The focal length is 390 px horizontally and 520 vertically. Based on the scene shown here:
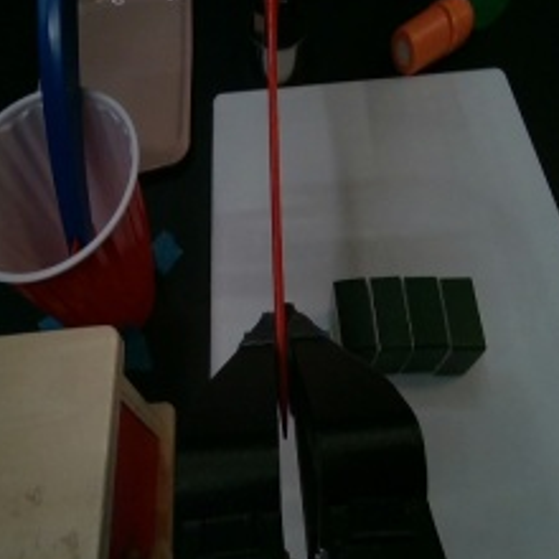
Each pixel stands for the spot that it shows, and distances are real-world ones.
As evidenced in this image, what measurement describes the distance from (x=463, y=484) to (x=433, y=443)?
0.069ft

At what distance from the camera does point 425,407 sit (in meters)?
0.24

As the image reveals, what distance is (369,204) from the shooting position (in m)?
0.29

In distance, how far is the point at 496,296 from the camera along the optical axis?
0.26 meters

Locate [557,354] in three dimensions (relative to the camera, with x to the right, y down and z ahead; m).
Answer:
(0.171, 0.035, 0.245)

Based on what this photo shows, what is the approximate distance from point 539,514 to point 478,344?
7.5 centimetres

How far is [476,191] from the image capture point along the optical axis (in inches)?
11.43

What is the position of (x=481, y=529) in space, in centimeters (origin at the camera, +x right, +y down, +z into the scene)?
(10.7, 9.9, 21.1)

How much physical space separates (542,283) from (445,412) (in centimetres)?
10.0

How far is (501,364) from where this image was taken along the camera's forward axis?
0.24m

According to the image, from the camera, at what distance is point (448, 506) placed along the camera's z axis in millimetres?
216

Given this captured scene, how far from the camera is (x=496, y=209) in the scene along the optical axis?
0.932ft

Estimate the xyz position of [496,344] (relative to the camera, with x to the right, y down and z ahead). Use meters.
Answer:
(0.136, 0.030, 0.249)

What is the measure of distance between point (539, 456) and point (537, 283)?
8.6cm

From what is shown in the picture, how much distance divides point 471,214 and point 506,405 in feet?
0.34

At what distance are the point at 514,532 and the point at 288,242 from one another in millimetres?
182

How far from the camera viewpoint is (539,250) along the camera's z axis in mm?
271

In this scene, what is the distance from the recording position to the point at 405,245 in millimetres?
279
